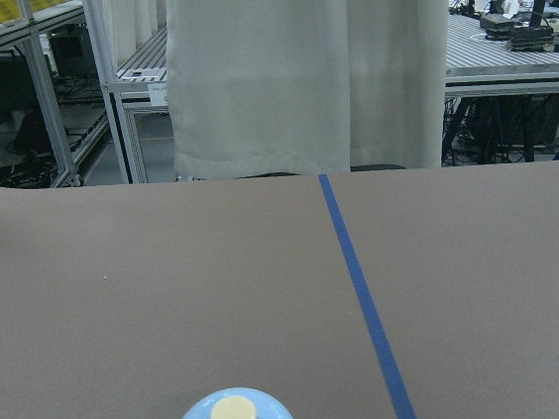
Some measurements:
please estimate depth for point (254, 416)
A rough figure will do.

about 0.20 meters

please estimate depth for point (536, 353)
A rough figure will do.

about 0.28 meters

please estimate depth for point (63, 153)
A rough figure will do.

about 2.29 meters

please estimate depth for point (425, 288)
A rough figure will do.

about 0.34 meters

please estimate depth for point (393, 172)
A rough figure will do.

about 0.52 meters

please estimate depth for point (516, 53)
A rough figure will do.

about 1.17 meters

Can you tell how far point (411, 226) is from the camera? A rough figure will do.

about 0.42 meters

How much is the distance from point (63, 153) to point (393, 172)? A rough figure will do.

about 2.15 meters

